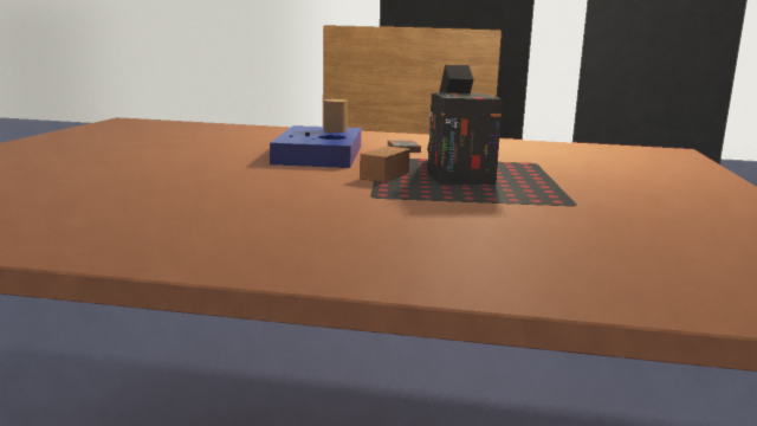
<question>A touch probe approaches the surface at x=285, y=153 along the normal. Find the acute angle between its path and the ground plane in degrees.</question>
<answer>0</answer>
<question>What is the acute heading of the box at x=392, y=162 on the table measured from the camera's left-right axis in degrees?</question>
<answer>62</answer>
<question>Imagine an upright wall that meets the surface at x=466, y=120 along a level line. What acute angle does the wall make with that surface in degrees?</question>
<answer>0</answer>
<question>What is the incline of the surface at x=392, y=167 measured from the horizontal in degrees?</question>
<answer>90</answer>
